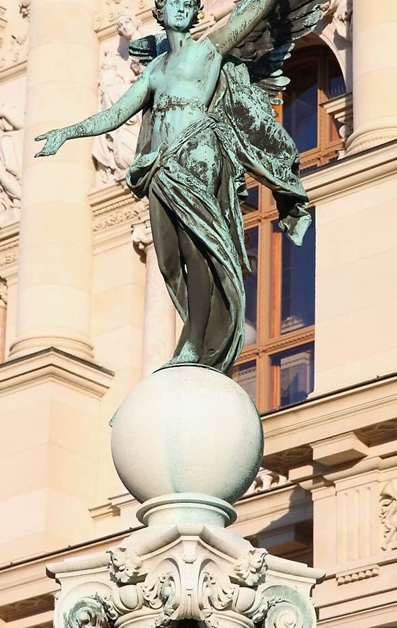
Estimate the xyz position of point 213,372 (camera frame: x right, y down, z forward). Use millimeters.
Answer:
(55, 208, 16360)

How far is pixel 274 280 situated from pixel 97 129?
85.3 feet

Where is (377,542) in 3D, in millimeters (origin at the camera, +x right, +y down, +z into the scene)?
(1309, 1676, 33939)

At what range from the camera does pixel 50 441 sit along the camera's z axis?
4320 centimetres

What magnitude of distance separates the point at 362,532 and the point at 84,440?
10.1 meters

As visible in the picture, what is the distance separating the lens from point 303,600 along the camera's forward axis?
15877mm

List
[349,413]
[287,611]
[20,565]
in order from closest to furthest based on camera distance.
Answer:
[287,611] < [349,413] < [20,565]

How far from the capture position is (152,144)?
57.7ft

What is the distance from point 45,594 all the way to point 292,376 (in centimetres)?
320

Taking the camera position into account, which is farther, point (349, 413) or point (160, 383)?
point (349, 413)

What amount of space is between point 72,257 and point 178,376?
29832 mm

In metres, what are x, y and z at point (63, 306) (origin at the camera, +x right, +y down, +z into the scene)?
(-1.32, -0.07, 45.35)

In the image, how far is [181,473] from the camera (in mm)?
15784

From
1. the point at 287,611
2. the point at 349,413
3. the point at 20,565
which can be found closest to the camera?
the point at 287,611

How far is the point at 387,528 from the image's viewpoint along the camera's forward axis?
34.0 m

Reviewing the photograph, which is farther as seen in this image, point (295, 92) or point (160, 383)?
point (295, 92)

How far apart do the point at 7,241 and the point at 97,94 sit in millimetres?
2377

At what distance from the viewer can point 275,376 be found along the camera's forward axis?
42.8 meters

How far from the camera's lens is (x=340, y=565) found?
112ft

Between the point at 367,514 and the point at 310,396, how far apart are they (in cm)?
119

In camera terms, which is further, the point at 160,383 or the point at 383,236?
the point at 383,236

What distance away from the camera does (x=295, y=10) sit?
715 inches

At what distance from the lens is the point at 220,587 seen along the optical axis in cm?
1558
